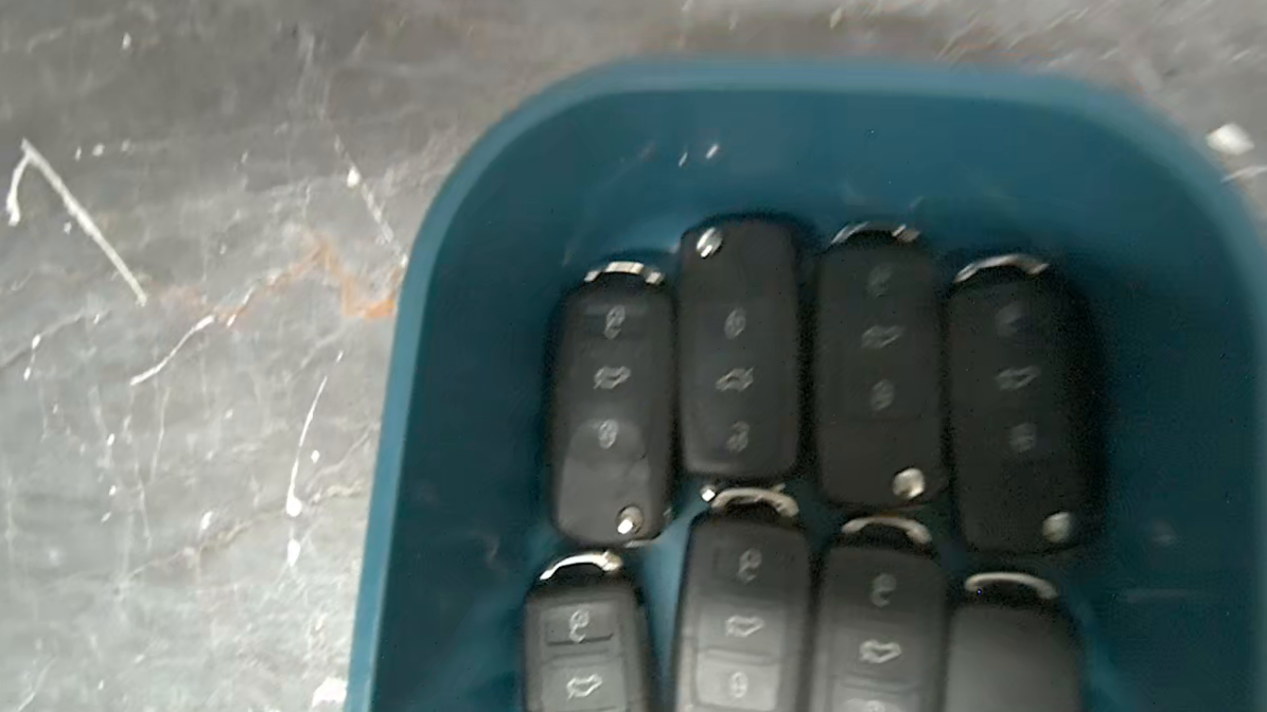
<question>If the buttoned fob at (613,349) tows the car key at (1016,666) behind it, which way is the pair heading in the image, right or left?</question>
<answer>Left</answer>
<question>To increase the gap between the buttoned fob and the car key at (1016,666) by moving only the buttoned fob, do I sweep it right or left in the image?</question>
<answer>Left</answer>
